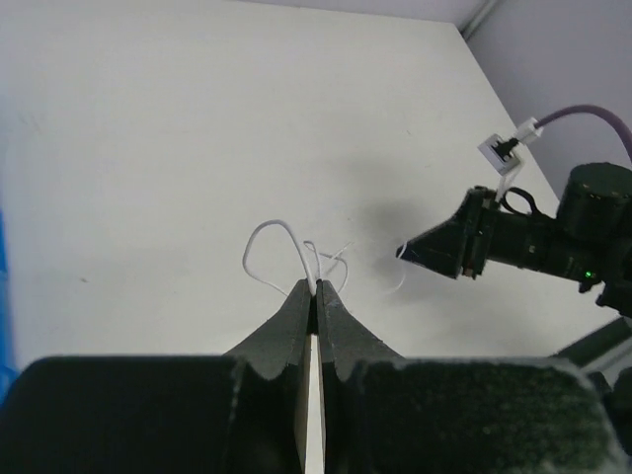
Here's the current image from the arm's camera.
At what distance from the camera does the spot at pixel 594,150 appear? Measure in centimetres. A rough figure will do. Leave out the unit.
73
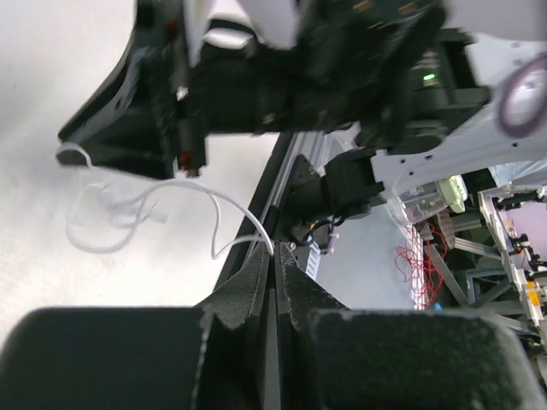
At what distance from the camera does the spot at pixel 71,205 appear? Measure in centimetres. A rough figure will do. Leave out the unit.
28
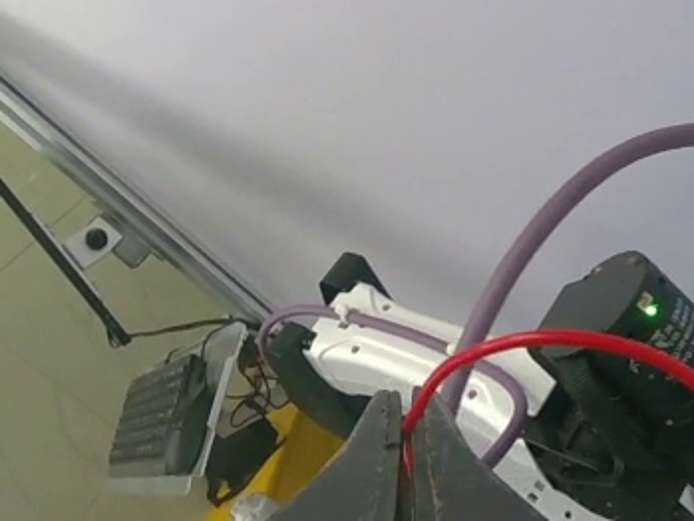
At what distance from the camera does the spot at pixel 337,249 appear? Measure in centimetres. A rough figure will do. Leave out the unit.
89
